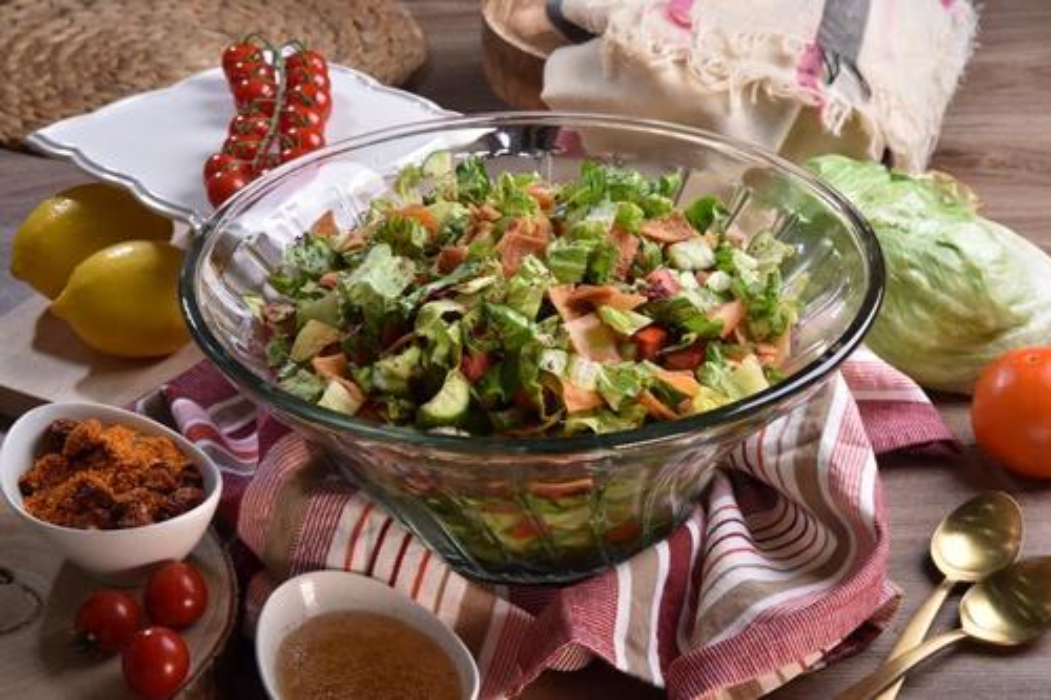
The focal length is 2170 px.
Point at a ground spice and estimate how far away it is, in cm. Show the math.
Position in the image: (108, 478)
Opposite edges: (22, 476), (202, 482)
Apparent size = sqrt((202 - 22)^2 + (482 - 476)^2) = 180 px
True size: about 7.2 cm
Distance = focal length * true size / apparent size = 2170 * 7.2 / 180 = 86.8 cm
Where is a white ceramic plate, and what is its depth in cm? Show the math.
Position in the image: (198, 129)
Opposite edges: (38, 150), (450, 112)
Apparent size = sqrt((450 - 38)^2 + (150 - 112)^2) = 414 px
True size: about 20.8 cm
Distance = focal length * true size / apparent size = 2170 * 20.8 / 414 = 109.0 cm
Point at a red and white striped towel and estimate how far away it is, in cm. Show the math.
Position in the image: (644, 610)
Opposite edges: (228, 522), (883, 560)
Apparent size = sqrt((883 - 228)^2 + (560 - 522)^2) = 656 px
True size: about 25.9 cm
Distance = focal length * true size / apparent size = 2170 * 25.9 / 656 = 85.7 cm
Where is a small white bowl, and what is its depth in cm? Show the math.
Position in the image: (341, 600)
Opposite edges: (263, 608), (459, 637)
Apparent size = sqrt((459 - 263)^2 + (637 - 608)^2) = 198 px
True size: about 7.5 cm
Distance = focal length * true size / apparent size = 2170 * 7.5 / 198 = 82.2 cm
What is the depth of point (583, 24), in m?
1.202
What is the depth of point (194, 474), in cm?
87.0
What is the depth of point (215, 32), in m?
1.404
